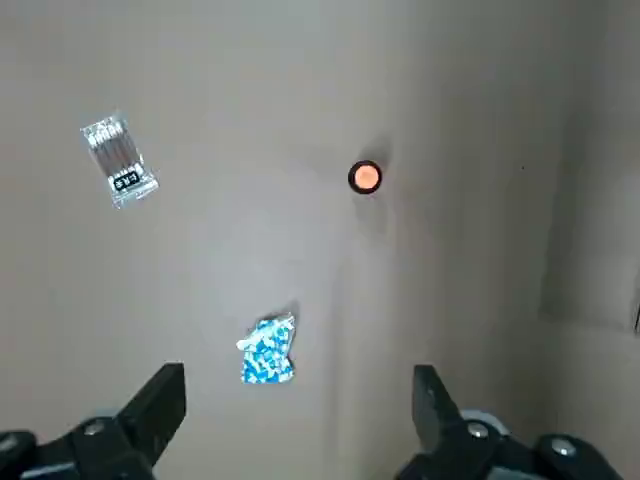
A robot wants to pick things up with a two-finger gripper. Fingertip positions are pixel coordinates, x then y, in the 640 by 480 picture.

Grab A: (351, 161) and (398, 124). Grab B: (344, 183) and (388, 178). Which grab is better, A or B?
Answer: B

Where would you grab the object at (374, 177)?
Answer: [[359, 153], [370, 201]]

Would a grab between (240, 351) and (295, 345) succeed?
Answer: Yes

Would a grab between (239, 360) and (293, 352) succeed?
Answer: Yes

